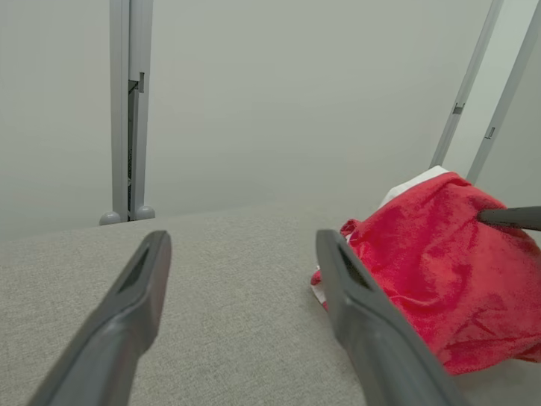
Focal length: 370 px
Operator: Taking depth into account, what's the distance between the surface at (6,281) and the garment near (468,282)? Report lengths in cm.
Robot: 37.4cm
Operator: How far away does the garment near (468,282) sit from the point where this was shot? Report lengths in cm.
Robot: 28.1cm
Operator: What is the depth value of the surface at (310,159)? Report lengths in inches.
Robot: 38.0in
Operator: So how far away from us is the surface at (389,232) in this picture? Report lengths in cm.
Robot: 33.6cm
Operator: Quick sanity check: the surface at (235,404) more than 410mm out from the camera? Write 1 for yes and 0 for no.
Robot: 0
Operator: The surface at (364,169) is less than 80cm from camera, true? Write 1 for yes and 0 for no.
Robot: 0
